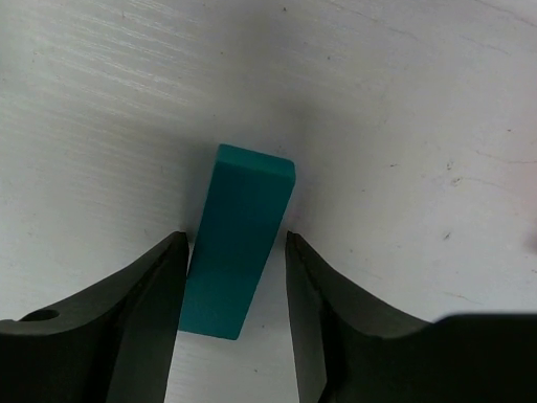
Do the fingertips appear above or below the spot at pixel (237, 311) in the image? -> above
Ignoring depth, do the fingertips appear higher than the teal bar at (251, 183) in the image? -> no
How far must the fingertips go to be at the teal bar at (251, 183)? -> 31 millimeters
